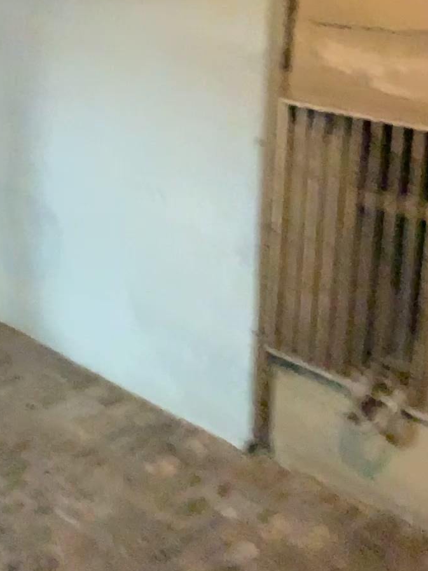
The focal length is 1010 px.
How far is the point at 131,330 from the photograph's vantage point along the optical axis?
2.93 meters

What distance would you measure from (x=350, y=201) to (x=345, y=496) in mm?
690

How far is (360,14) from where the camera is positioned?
2.06 meters

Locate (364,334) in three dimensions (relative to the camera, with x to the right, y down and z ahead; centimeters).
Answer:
(34, 11, 226)

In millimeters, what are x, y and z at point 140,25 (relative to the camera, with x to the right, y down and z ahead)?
(-191, -680, 2603)

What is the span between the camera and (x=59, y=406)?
2.96 metres

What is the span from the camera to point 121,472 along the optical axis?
2.56 metres

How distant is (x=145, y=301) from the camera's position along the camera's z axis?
112 inches

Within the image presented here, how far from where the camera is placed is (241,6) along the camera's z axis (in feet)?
7.38

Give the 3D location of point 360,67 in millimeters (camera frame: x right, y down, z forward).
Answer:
(306, -455, 2089)

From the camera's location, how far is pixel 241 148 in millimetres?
2354

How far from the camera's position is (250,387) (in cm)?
252

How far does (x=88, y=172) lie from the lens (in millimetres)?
2967
